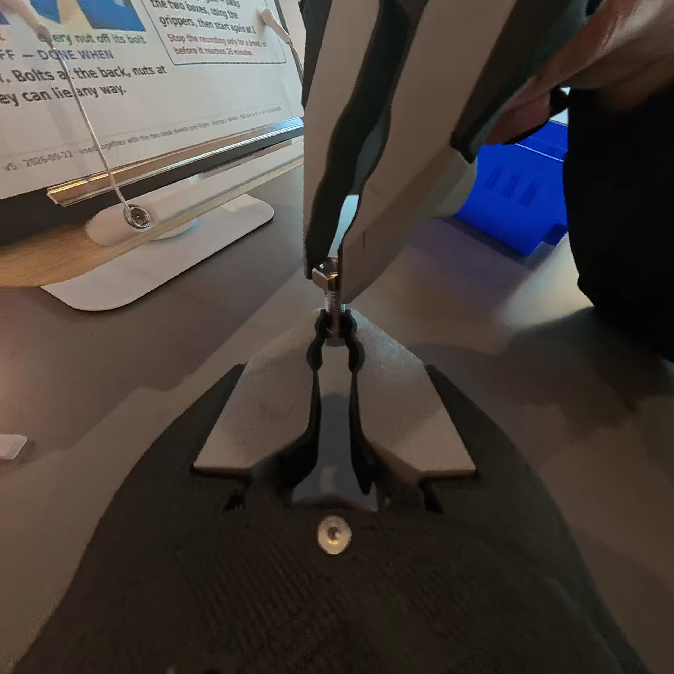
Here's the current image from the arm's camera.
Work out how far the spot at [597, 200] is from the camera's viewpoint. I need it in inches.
7.3 in
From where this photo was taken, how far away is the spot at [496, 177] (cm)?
33.3 cm
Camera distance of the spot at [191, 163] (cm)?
17.6 cm
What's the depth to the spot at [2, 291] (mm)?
212 mm
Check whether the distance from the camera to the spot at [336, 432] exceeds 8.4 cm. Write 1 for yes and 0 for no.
1
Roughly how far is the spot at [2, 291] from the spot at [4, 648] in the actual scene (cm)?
22.3 cm
